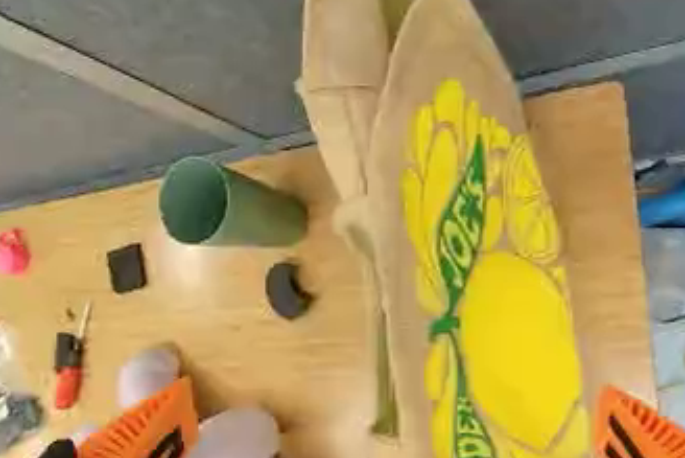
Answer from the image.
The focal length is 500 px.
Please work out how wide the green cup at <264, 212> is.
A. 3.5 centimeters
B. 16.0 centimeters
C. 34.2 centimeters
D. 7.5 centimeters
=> D. 7.5 centimeters
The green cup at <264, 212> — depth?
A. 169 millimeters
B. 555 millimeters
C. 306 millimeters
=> B. 555 millimeters
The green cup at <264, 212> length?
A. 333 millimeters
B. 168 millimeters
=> B. 168 millimeters
